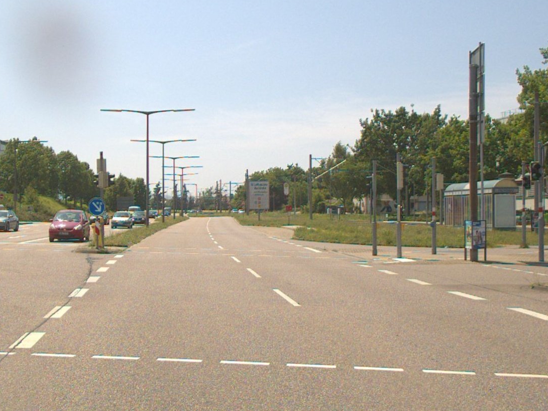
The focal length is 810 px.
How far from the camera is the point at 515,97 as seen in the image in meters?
64.8

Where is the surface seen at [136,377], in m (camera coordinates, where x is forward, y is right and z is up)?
(7.47, -1.28, -1.52)

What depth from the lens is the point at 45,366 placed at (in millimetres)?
7892

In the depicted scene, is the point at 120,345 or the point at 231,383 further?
the point at 120,345

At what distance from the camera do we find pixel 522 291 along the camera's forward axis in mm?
16946

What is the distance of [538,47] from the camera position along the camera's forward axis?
209 ft

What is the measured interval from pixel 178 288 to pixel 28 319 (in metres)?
5.22

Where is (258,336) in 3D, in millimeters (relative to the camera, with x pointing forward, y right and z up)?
(10179, -197, -1562)

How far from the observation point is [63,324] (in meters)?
10.8

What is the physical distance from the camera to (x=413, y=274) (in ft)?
70.2

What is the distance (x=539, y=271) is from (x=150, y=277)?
1060 centimetres

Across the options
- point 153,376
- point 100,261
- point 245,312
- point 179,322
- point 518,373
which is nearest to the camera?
point 153,376

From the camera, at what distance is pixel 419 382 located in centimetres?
761

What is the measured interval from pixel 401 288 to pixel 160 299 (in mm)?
5529

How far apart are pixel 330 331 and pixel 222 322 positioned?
156 centimetres

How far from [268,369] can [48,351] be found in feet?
8.19

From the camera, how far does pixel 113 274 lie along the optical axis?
64.6 ft

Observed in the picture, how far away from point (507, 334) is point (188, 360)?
15.1 ft

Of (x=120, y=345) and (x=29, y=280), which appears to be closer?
(x=120, y=345)

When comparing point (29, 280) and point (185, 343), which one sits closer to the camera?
point (185, 343)

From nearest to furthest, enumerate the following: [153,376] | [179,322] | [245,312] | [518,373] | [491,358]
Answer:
[153,376], [518,373], [491,358], [179,322], [245,312]

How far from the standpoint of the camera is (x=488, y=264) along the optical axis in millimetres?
25140

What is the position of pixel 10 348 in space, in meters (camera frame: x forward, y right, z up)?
(8.83, -2.93, -1.53)
